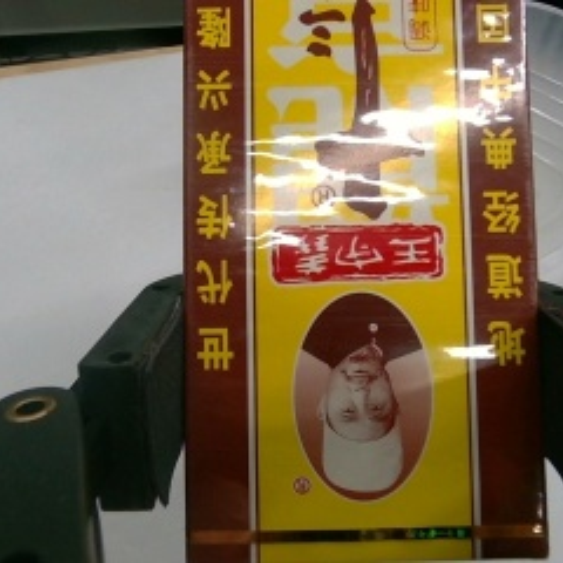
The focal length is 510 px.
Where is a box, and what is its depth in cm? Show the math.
Position in the image: (367, 460)
Endpoints: (186, 281), (536, 281)
Size in the image = 536 − 186 = 350 px
True size ≈ 5.8 cm
Distance = focal length × true size ÷ size in the image = 510 × 5.8 ÷ 350 = 8.5 cm
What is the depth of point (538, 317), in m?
0.083
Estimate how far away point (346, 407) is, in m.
0.082
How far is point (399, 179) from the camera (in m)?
0.085
